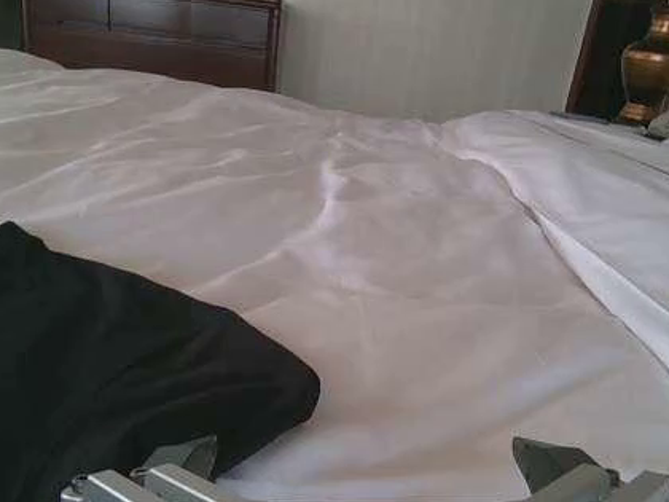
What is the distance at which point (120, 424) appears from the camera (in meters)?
0.240

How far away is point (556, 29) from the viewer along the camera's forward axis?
10.650ft

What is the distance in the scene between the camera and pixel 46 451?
0.241m

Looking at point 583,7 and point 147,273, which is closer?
point 147,273

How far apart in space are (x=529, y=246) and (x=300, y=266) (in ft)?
0.735

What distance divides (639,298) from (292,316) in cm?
24.1

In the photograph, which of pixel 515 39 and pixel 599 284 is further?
pixel 515 39

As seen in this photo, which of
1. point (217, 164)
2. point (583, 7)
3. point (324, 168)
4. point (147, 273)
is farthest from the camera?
point (583, 7)

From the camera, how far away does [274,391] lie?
0.278 meters

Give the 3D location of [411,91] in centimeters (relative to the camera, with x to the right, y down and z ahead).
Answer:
(40.5, -82.7, 334.0)

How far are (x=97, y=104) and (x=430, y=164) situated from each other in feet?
1.717

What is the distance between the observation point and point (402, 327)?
0.375 metres

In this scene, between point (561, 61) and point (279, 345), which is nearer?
point (279, 345)

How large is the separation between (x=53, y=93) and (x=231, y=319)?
0.840 meters

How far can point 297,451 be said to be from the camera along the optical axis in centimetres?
26.6

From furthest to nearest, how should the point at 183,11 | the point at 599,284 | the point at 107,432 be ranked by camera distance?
the point at 183,11 → the point at 599,284 → the point at 107,432

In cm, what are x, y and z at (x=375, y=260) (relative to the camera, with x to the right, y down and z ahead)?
(3.2, 0.8, 49.6)

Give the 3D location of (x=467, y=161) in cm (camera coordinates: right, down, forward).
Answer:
(18.3, -12.1, 86.9)

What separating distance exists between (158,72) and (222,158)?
2282 millimetres

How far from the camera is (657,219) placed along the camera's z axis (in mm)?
553

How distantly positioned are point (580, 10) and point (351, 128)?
251.6 centimetres

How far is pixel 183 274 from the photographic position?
0.445 m

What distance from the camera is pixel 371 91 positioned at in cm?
333.8
